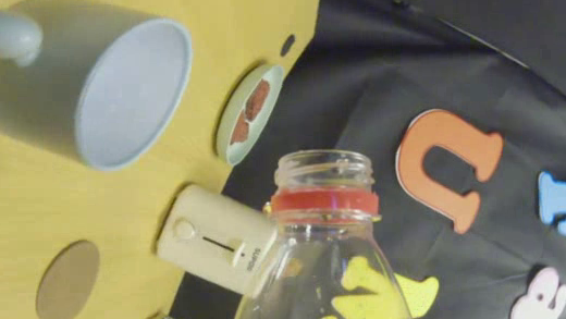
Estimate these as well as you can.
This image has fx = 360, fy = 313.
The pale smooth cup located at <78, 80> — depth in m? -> 0.098 m
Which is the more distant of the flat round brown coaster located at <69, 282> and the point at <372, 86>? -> The point at <372, 86>
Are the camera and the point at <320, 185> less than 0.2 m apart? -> Yep
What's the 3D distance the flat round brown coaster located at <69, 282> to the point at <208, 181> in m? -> 0.373 m
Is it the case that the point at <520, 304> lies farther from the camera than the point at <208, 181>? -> Yep
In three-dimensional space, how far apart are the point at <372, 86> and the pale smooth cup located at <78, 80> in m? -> 0.864 m
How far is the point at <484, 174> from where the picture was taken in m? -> 0.903 m
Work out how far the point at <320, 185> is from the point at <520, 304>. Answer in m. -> 1.184 m
